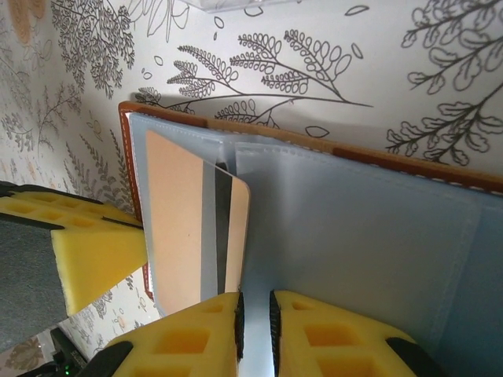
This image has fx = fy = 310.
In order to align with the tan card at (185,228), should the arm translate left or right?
I'm going with left.
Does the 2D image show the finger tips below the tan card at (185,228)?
Yes.
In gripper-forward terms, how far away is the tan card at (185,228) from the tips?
1.1in ahead.
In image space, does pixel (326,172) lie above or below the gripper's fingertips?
In the picture, pixel (326,172) is above the gripper's fingertips.
